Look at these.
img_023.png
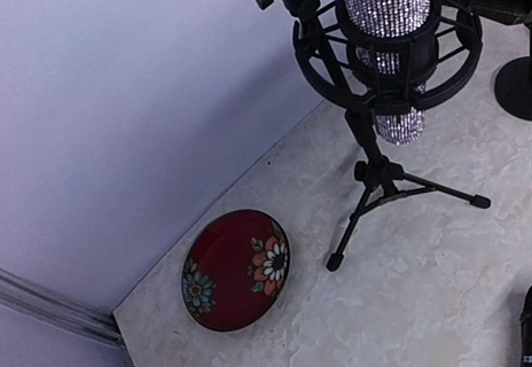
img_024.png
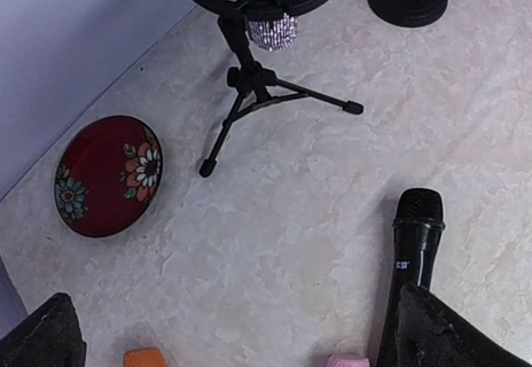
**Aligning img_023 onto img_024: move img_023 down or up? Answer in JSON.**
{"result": "up"}

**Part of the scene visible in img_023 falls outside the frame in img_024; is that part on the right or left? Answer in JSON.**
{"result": "left"}

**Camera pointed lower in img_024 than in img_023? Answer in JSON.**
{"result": "yes"}

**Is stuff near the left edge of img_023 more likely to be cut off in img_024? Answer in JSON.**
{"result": "yes"}

